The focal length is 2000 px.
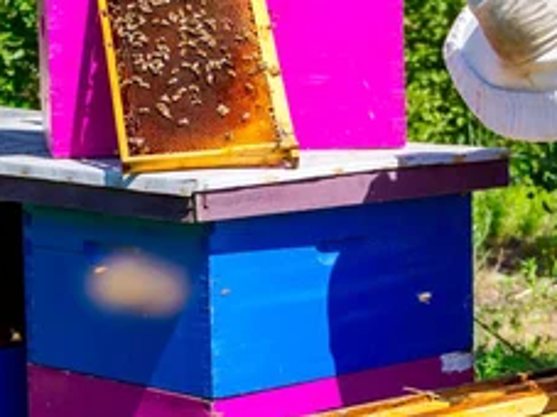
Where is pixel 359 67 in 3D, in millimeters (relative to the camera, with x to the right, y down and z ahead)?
(150, -260, 3715)

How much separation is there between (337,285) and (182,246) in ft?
0.99

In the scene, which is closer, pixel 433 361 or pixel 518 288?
pixel 433 361

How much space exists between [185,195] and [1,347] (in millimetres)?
684

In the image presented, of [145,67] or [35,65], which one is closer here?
[145,67]

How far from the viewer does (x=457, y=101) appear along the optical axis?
7492mm

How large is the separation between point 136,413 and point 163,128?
489 millimetres

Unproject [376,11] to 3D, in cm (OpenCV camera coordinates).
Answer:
(18, -36, 370)

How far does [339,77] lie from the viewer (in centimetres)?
372

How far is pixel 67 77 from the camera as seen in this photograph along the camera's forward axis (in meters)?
3.60

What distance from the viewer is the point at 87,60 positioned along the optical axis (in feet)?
11.9

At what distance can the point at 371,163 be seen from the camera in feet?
11.4

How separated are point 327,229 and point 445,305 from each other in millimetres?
316

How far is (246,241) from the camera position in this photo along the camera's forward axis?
3.30m

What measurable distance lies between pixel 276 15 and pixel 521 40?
0.86 m

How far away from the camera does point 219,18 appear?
11.8 ft

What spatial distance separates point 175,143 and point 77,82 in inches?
11.1

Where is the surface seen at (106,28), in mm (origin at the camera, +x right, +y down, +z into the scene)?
(-299, -314, 3533)

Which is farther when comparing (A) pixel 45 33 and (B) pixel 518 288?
(B) pixel 518 288

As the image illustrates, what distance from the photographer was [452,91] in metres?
7.46

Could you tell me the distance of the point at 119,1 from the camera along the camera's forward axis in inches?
141
